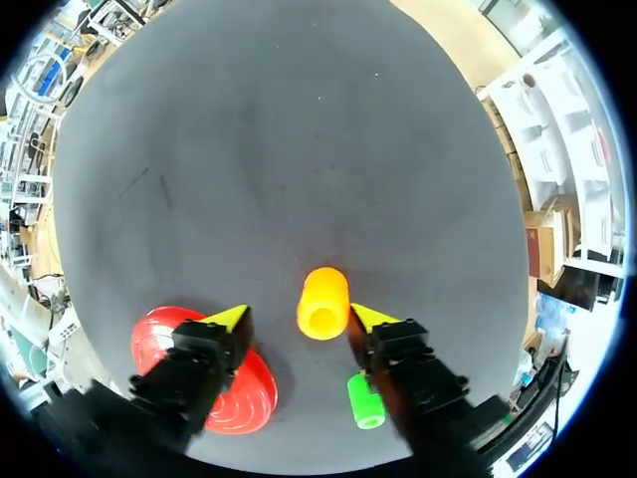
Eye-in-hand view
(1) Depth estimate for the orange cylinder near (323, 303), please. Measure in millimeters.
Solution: 105
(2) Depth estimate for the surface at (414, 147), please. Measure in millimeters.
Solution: 143
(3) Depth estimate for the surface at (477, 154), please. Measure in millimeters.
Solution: 139
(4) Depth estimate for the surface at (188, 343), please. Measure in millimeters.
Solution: 67
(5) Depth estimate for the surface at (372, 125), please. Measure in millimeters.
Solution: 144
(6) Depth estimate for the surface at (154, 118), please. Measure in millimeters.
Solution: 154
